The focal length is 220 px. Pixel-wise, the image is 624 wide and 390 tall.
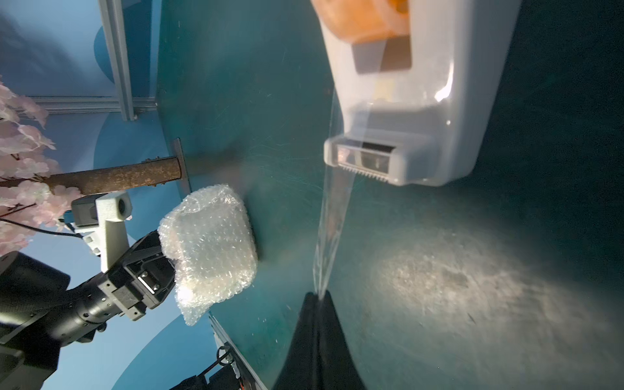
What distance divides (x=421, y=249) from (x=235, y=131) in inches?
8.90

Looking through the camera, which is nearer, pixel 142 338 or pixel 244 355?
pixel 244 355

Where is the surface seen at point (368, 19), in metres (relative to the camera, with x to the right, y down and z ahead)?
(0.017, -0.047, 0.064)

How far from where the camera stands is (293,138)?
177 millimetres

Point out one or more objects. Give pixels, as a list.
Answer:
- tape strip [332, 229]

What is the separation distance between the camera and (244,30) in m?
0.199

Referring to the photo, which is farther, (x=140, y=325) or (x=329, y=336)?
(x=140, y=325)

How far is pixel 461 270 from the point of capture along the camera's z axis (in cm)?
10.2

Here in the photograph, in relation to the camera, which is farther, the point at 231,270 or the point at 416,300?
the point at 231,270

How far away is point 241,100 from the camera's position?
0.231 metres

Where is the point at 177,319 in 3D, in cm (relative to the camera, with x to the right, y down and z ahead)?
(-48.2, 43.6, 79.3)

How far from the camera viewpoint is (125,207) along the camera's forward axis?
0.937ft

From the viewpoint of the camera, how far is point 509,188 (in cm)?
8.3

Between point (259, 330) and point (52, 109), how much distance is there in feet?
2.734

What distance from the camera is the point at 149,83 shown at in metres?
0.647

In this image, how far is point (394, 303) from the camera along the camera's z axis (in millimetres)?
135

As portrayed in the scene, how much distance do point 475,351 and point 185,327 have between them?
0.973 meters

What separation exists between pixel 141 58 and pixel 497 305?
77.6 centimetres
